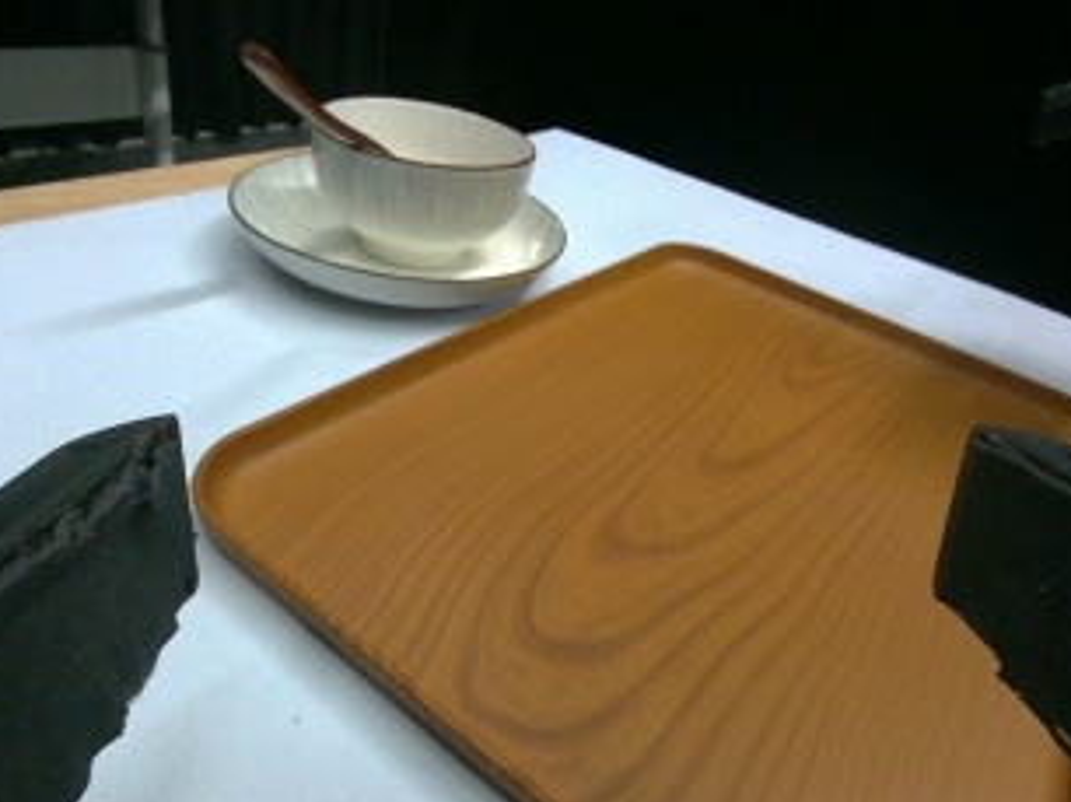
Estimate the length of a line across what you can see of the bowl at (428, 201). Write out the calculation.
Actual span ~ 10.2 cm
Edges: (320, 182), (526, 182)
Apparent span = 526 - 320 = 206 px
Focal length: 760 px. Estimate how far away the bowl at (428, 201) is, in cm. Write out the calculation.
Depth = focal length * actual span / apparent span = 760 * 10.2 / 206 = 37.6 cm
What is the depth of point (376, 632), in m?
0.22
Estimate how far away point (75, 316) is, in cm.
33.0
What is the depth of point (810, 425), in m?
0.35
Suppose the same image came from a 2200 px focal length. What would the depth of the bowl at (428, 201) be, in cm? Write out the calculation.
Depth = focal length * actual span / apparent span = 2200 * 10.2 / 206 = 108.9 cm
